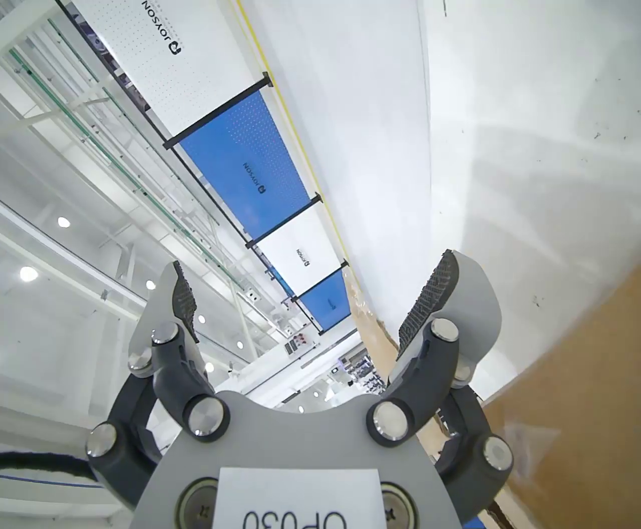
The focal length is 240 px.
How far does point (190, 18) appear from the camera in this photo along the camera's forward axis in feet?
5.976

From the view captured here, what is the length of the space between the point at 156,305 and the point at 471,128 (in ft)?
0.741

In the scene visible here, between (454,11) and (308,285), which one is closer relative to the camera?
(454,11)

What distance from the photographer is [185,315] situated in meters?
0.095

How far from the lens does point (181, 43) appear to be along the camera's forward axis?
188.2cm

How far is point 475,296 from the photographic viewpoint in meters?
0.081

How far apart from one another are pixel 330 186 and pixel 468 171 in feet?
8.154

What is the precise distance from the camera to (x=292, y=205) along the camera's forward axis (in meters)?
3.123

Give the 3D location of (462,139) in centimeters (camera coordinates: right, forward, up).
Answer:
(12.2, 17.8, 8.8)

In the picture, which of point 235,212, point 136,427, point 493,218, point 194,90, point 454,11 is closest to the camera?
point 136,427

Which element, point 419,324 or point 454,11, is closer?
point 419,324

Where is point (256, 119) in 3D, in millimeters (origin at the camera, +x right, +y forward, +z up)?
(-523, 2425, 1358)

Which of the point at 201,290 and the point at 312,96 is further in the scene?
the point at 201,290

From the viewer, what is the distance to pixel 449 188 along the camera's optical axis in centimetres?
22.2

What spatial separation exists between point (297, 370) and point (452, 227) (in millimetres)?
4173

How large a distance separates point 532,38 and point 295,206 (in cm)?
309.9

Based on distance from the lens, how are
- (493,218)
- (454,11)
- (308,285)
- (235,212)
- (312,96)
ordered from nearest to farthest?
(454,11) → (493,218) → (312,96) → (235,212) → (308,285)

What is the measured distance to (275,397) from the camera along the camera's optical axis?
3750 mm

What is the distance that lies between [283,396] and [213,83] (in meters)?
4.257

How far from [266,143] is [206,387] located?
2.824 m

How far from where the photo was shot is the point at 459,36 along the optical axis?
5.28 inches

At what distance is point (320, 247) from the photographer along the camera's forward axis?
3667 mm

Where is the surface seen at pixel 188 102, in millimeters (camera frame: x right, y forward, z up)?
(-1076, 2116, 1349)
